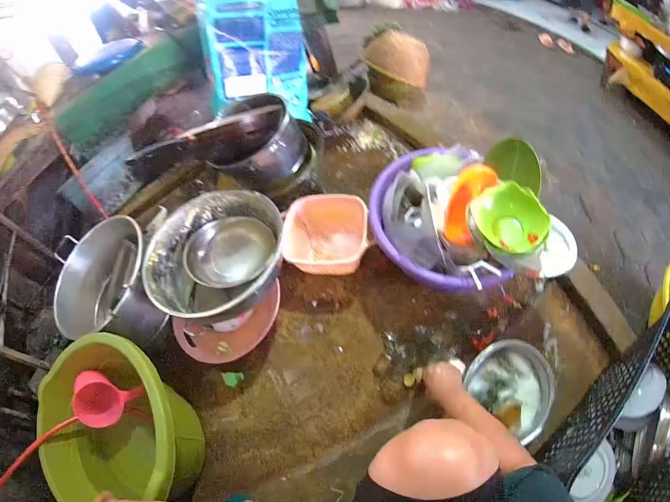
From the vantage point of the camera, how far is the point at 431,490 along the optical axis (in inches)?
8.99

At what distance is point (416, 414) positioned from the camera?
2.080 feet

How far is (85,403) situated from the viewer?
496 mm

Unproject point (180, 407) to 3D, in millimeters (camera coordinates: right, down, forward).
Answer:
(-412, 428, 701)

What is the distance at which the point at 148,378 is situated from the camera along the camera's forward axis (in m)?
0.494

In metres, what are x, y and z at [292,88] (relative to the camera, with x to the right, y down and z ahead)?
(-0.143, -0.612, 1.051)

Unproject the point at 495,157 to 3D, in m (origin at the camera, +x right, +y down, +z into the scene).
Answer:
(0.424, -0.245, 0.713)

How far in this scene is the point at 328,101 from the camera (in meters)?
1.173

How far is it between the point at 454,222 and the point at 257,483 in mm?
763

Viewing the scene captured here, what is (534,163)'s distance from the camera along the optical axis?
635mm

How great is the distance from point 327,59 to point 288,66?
344 mm

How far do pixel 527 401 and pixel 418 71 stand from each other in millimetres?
1257

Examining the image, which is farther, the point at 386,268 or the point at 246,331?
the point at 386,268

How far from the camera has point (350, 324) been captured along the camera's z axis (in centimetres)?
79.0

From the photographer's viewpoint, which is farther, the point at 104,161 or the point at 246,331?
the point at 104,161

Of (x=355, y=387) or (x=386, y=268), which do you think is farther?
(x=386, y=268)

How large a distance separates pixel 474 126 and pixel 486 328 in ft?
2.847

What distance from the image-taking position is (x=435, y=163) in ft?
2.543

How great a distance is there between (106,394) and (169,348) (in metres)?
0.262

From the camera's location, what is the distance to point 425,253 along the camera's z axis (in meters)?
0.651

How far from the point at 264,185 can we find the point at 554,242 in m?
0.771
